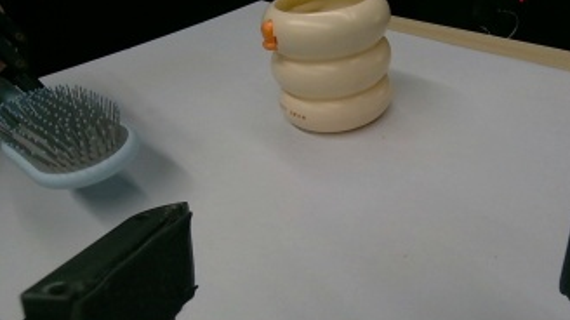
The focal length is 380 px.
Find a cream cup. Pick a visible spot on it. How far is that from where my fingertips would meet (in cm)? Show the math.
Where the fingertips would meet: pixel (368, 208), depth ≈ 11.2 cm
Cream cup: pixel (324, 21), depth ≈ 26.6 cm
Forward = object depth - fingertip depth = 26.6 - 11.2 = 15.4 cm
Right of the fingertips ≈ -1.9 cm
Down from the fingertips ≈ -12.3 cm
Straight-line distance = √(forward² + right² + down²) = √(15.4² + (-1.9)² + (-12.3)²) = 19.8 cm
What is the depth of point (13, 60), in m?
0.31
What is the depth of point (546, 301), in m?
0.19
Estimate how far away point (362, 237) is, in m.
0.24
